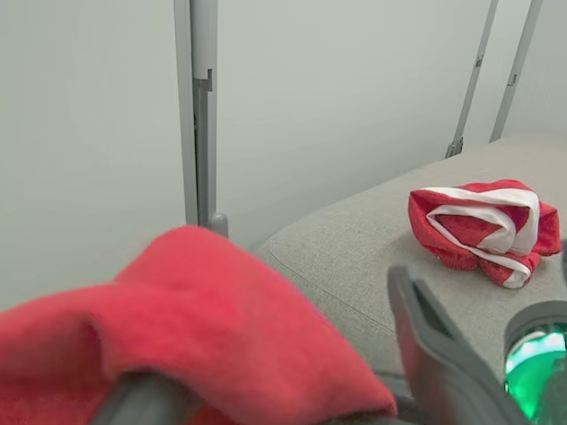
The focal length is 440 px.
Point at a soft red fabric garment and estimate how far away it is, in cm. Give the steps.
Position in the image: (485, 223)
Endpoints: (420, 243), (559, 228)
Apparent span = sqrt((559 - 420)^2 + (243 - 228)^2) = 140 px
True span: about 15.1 cm
Distance from the camera = focal length * true span / apparent span = 440 * 15.1 / 140 = 47.5 cm
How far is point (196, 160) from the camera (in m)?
0.74
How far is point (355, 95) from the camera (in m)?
1.00
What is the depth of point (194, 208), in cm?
77.7
